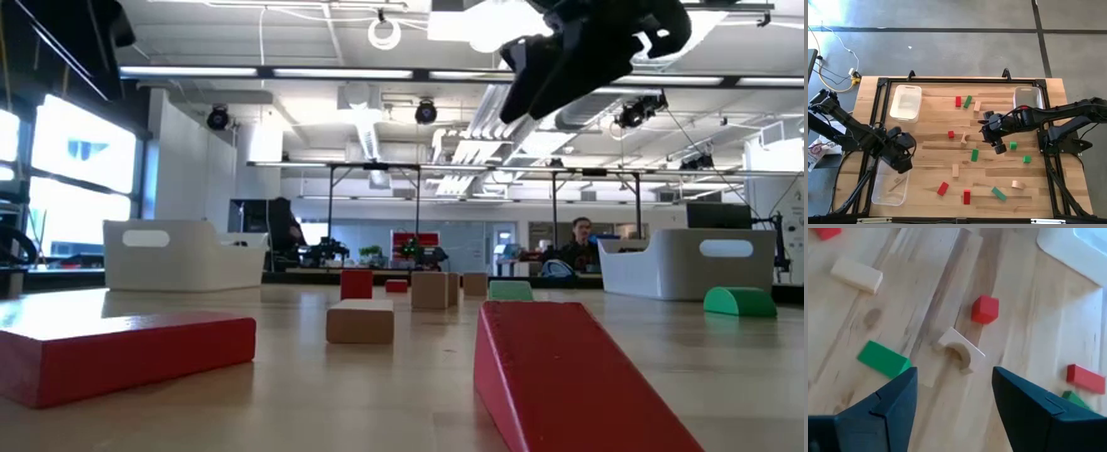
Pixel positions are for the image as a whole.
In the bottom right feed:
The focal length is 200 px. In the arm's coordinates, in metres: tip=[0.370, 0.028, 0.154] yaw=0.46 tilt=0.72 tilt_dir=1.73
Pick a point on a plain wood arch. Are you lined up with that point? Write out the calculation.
Plain wood arch: pixel (960, 349)
Spot straight below the gripper: (914, 393)
Offset right in the image ~ 0.058 m
Offset up in the image ~ 0.058 m
Image right, in the arm's axes = (cos(yaw), sin(yaw)) = (cos(0.46), sin(0.46)) = (0.896, 0.444)
Image up, in the arm's axes = (-sin(yaw), cos(yaw)) = (-0.444, 0.896)
Move = offset right * image right + offset up * image up = 0.058 * (0.896, 0.444) + 0.058 * (-0.444, 0.896) = (0.026, 0.078) m
New position = tip + move = (0.370, 0.028) + (0.026, 0.078) = (0.396, 0.106) m
Length of the move = sqrt(0.026**2 + 0.078**2) = 0.082 m
Lined up (within 0.02 m)? 0.082 >= 0.02, so no
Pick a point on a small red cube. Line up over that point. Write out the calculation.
Small red cube: pixel (985, 309)
Spot straight below the gripper: (914, 393)
Offset right in the image ~ 0.091 m
Offset up in the image ~ 0.116 m
Image right, in the arm's axes = (cos(yaw), sin(yaw)) = (cos(0.46), sin(0.46)) = (0.896, 0.444)
Image up, in the arm's axes = (-sin(yaw), cos(yaw)) = (-0.444, 0.896)
Move = offset right * image right + offset up * image up = 0.091 * (0.896, 0.444) + 0.116 * (-0.444, 0.896) = (0.030, 0.144) m
New position = tip + move = (0.370, 0.028) + (0.030, 0.144) = (0.400, 0.172) m
Length of the move = sqrt(0.030**2 + 0.144**2) = 0.147 m
Lined up before moving (within 0.02 m)? 0.147 >= 0.02, so no
